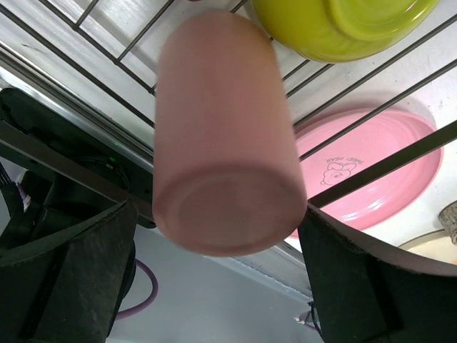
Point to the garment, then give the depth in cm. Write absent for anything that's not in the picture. absent
depth of the small printed emblem
Roughly is fine. Tell me briefly. Write absent for anything that's not in the picture. It's about 31 centimetres away.
Does this frame include the salmon-pink cup? Yes.
